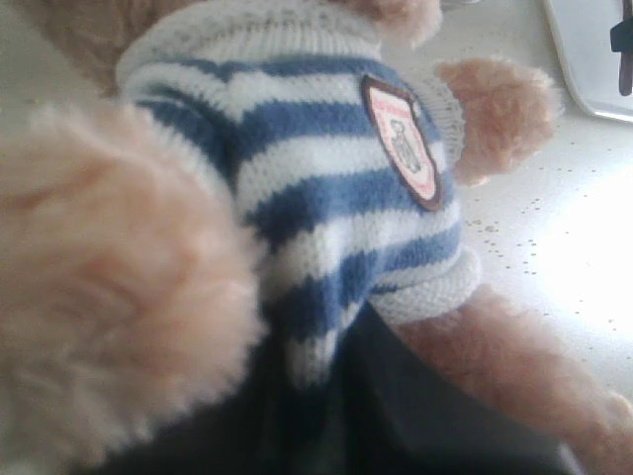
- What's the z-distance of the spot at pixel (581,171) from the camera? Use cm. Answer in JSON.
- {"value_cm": 38.8}
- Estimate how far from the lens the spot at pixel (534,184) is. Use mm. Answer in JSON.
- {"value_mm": 352}
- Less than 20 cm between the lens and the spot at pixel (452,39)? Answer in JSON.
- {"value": false}
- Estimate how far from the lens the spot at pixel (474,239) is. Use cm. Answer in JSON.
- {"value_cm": 30.4}
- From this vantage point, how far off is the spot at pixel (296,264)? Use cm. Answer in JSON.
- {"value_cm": 8.3}
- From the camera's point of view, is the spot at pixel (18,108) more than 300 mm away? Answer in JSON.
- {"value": false}
